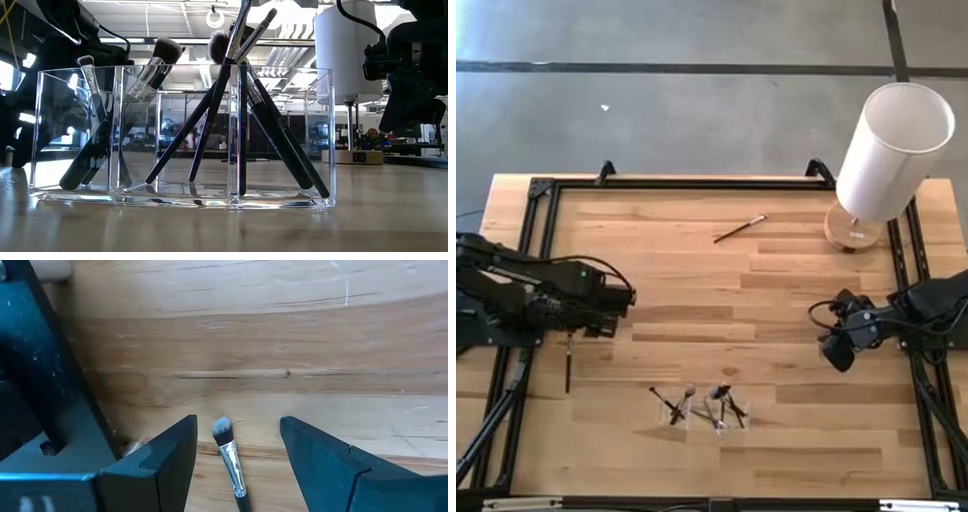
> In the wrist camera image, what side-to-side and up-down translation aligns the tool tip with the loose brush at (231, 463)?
Move the gripper 0.007 m to the left and 0.021 m down.
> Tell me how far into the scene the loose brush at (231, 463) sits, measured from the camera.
I'd estimate 0.118 m.
